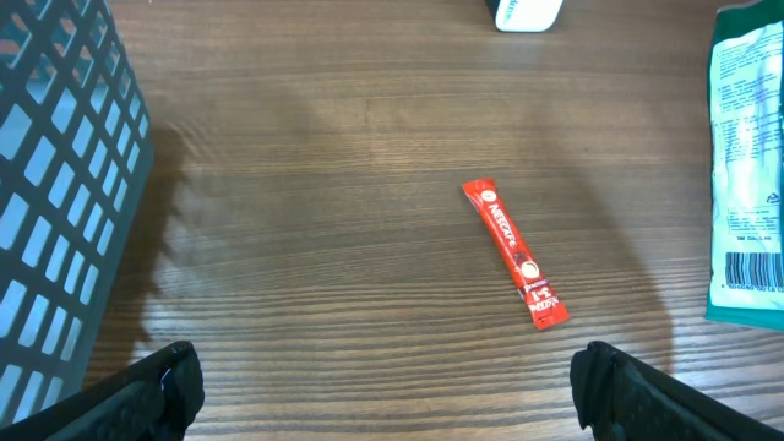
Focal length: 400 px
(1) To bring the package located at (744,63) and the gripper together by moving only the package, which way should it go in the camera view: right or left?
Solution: Left.
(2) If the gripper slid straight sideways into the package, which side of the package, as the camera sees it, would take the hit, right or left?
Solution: Left.
